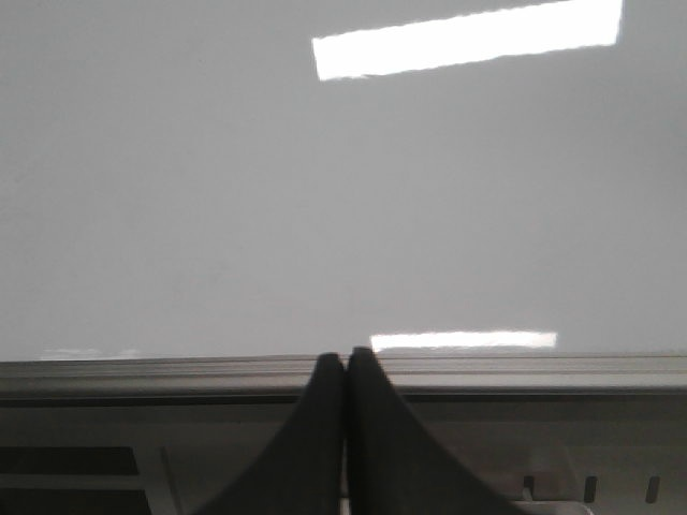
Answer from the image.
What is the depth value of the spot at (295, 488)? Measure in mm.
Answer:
66 millimeters
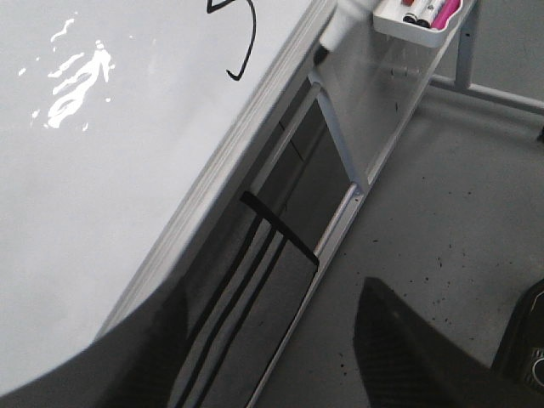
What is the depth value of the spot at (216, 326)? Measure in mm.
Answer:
430 millimeters
